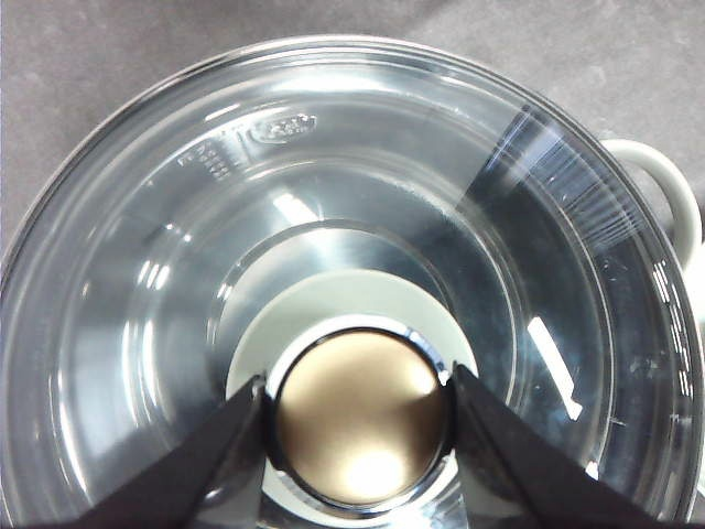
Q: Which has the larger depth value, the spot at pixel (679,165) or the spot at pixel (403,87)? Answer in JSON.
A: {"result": "spot at pixel (679,165)"}
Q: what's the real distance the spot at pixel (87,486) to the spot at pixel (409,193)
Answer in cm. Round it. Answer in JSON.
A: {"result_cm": 19}
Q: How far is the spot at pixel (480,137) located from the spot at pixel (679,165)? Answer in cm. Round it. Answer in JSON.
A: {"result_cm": 22}
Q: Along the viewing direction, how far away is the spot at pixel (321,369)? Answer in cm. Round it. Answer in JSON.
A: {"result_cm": 12}
